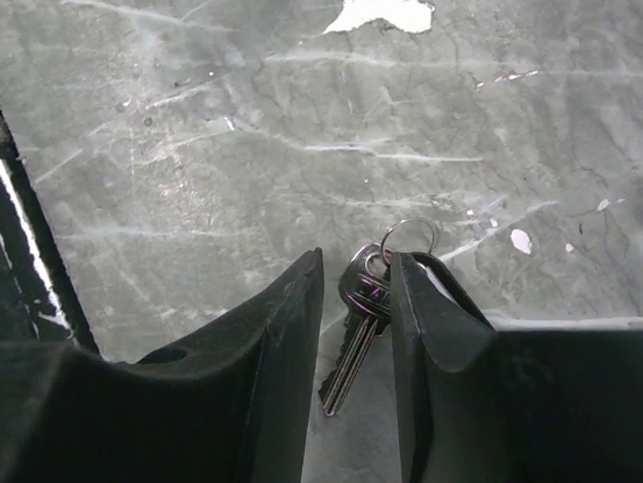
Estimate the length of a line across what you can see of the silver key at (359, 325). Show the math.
Actual size ≈ 4.7 cm
Edges: (347, 394), (375, 243)
Size in pixels = √((375 − 347)² + (394 − 243)²) = 154 px
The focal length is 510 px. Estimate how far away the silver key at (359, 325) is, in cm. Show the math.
Distance from the camera = focal length × actual size / size in pixels = 510 × 4.7 / 154 = 15.6 cm
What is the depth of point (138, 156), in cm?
15.5
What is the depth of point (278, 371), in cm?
8.4
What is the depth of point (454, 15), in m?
0.159
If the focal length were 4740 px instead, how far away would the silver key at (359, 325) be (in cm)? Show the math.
Distance from the camera = focal length × actual size / size in pixels = 4740 × 4.7 / 154 = 144.7 cm
